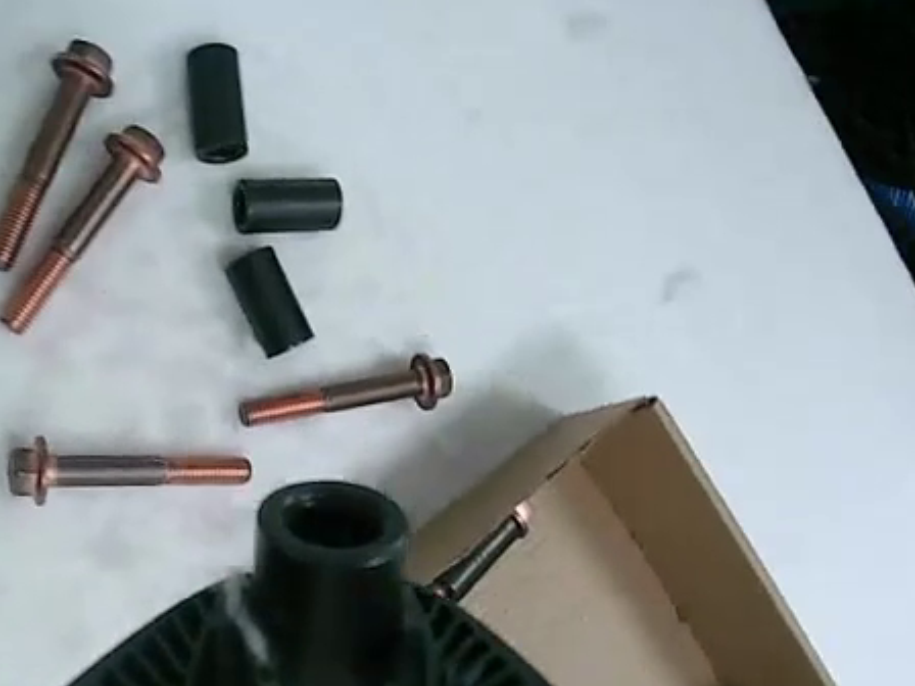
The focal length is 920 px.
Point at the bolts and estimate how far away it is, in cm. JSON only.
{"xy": [131, 470], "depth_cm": 28.3}
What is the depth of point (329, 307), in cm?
32.2
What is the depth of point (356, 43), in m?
0.332
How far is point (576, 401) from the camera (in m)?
0.361
